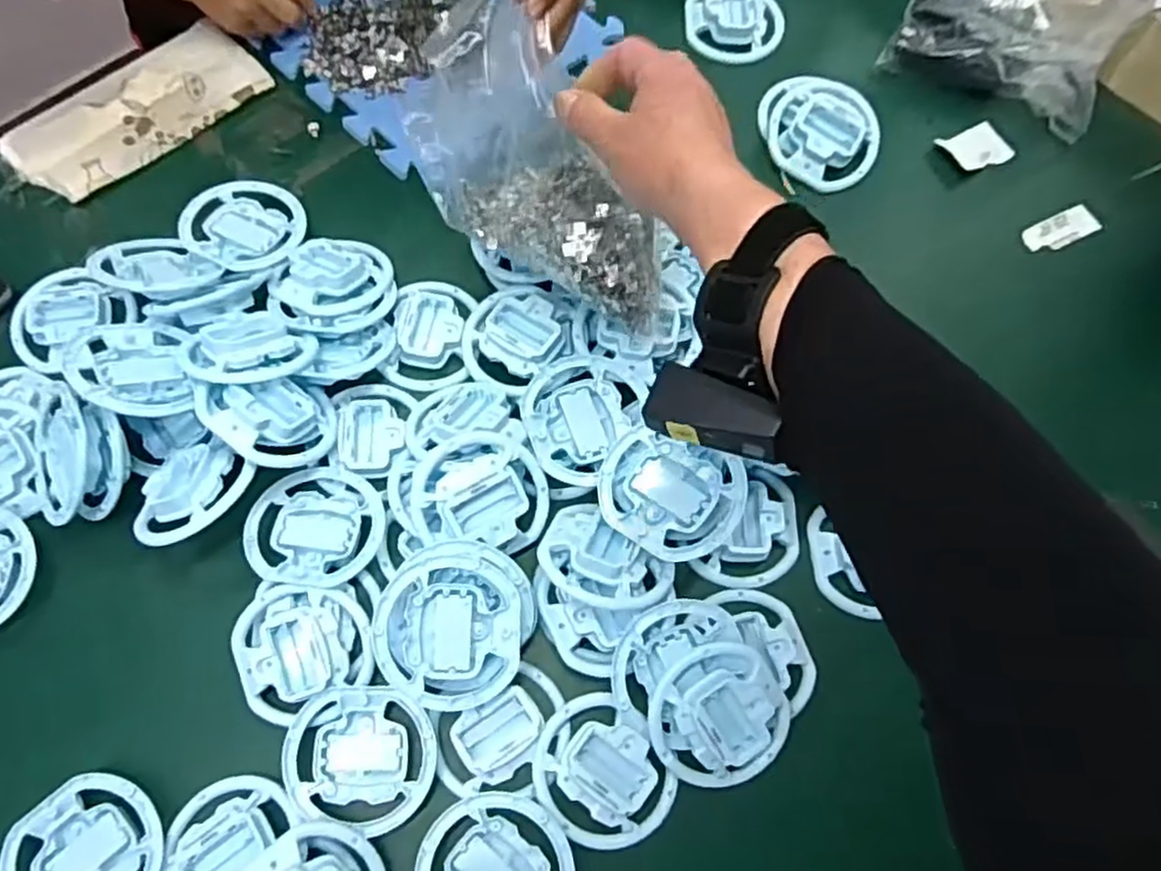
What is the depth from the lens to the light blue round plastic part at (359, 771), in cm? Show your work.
Opposite edges: (281, 762), (437, 762)
Physical size across the view ≈ 10.9 cm
Size in the image = 437 - 281 = 156 px
Focal length ≈ 720 px
Depth = focal length * physical size / size in the image = 720 * 10.9 / 156 = 50.3 cm
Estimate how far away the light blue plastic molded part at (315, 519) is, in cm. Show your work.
Opposite edges: (244, 524), (387, 523)
Physical size across the view ≈ 11.0 cm
Size in the image = sqrt((387 - 244)^2 + (524 - 523)^2) = 143 px
Depth = focal length * physical size / size in the image = 720 * 11.0 / 143 = 55.4 cm
